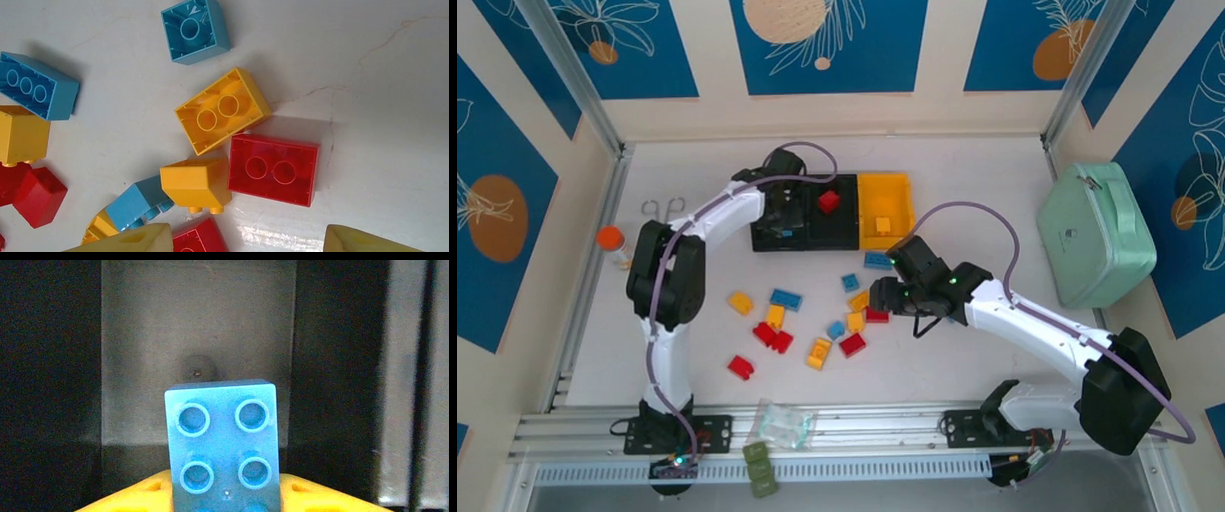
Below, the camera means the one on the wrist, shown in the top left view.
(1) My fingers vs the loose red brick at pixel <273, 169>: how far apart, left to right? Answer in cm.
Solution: Just about 1.4 cm right.
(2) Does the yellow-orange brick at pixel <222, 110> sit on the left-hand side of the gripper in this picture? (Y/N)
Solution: Y
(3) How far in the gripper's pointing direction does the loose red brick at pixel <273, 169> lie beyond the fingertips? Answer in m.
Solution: Close to 0.070 m.
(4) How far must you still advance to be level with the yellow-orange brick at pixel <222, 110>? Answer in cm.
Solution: Estimated 9.1 cm.
